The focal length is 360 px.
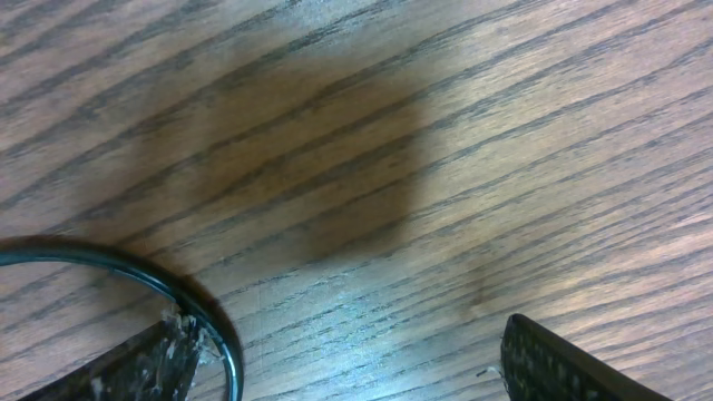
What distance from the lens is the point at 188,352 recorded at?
3.58 inches

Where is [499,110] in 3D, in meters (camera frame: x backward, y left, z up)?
(-0.089, -0.036, 0.022)

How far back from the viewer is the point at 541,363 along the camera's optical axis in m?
0.079

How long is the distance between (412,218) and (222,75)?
0.057 metres

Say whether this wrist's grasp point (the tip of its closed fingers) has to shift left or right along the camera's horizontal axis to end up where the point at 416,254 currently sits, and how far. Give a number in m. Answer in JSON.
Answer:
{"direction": "right", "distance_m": 0.017}

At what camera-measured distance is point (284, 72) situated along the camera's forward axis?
8.0 centimetres

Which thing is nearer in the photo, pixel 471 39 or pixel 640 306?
pixel 471 39

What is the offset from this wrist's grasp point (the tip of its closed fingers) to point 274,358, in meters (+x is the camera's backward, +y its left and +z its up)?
(-0.008, 0.022, -0.011)

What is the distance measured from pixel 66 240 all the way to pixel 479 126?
10.4cm

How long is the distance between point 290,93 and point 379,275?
53 mm

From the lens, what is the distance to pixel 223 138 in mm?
83

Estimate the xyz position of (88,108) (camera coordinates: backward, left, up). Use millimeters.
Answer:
(-78, 57, 20)

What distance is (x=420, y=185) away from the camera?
0.092 m

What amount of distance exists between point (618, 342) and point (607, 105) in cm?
7.8

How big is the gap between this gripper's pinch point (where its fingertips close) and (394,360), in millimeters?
23

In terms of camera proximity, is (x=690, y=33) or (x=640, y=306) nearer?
(x=690, y=33)

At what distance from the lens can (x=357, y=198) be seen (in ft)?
0.299

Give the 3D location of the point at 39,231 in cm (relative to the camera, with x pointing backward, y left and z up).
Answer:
(-8.4, 7.4, -0.8)

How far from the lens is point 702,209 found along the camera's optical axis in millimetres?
105

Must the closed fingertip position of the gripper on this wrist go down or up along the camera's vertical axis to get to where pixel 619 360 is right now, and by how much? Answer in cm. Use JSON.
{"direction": "down", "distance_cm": 1.9}

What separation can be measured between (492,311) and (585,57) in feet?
0.237

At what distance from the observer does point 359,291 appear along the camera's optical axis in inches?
3.91

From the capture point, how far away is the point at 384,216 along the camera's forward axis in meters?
0.094

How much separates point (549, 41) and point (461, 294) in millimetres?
69
